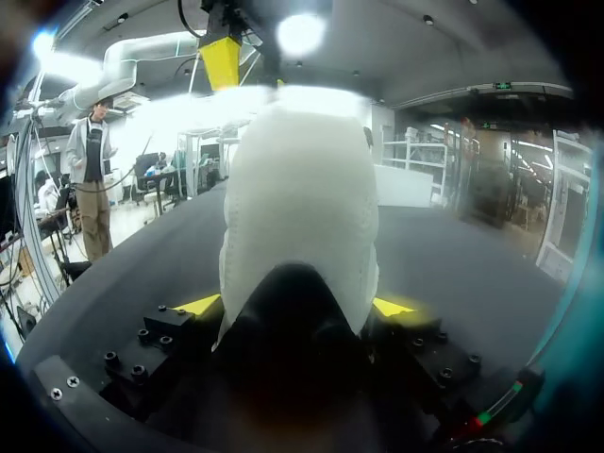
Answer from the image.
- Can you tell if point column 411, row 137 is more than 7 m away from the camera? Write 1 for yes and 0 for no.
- 0
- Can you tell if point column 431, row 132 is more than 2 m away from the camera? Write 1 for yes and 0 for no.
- 1
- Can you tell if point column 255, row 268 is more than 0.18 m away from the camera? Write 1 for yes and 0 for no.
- 0
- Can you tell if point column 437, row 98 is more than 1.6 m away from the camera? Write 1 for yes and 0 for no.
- 1
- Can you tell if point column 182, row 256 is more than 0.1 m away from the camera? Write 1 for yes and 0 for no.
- 1
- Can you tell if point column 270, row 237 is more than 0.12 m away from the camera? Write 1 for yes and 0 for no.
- 0
